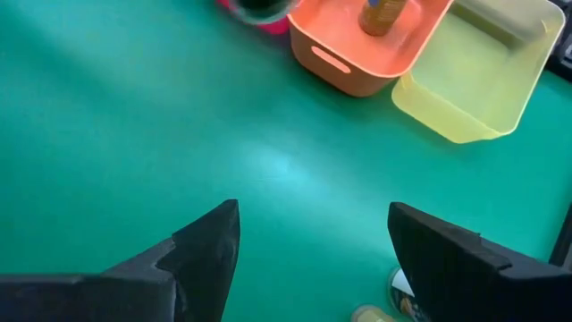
Tell me the sideways distance I'd have to cover to line up with the tan-lidded jar at (x=382, y=17). Measure in inches. Format: JSON Positive means right.
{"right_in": 3.8}
Going 5 in along the direction the fingers point: short of the tan-lidded jar at (x=382, y=17) still? Format: JSON
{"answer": true}
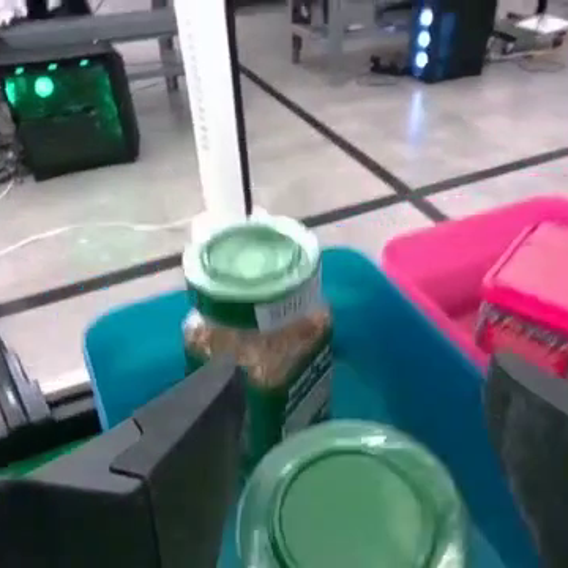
Tell me the sideways distance I'd have to cover to line up with the jar at (x=259, y=317). Measure in inches. Format: JSON Use signs: + is right.
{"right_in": -1.1}
Going 3 in along the direction the fingers point: short of the jar at (x=259, y=317) still? Format: JSON
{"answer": false}
